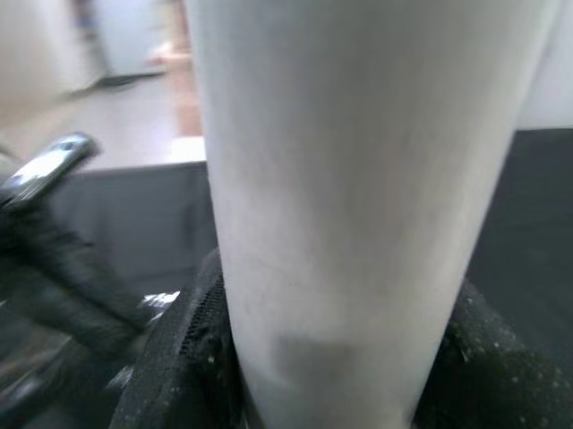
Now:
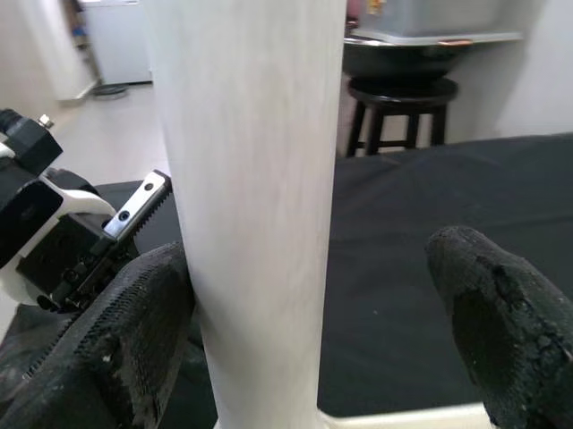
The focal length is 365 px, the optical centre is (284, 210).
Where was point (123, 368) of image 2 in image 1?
on the gripper
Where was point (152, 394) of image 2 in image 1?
on the gripper
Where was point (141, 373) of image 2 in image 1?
on the gripper
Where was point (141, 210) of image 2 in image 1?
moved
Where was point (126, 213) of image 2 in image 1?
moved
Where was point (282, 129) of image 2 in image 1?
moved
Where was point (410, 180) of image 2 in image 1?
hidden
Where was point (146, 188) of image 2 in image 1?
moved
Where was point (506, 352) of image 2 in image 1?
on the gripper
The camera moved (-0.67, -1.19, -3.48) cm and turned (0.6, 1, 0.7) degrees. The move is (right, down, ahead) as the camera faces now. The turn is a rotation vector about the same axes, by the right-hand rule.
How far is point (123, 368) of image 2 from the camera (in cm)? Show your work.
In image 1: it moves with the camera, so can't triangulate
Depth ≈ 6.1 cm
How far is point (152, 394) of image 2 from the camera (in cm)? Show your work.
In image 1: it moves with the camera, so can't triangulate
Depth ≈ 6.7 cm
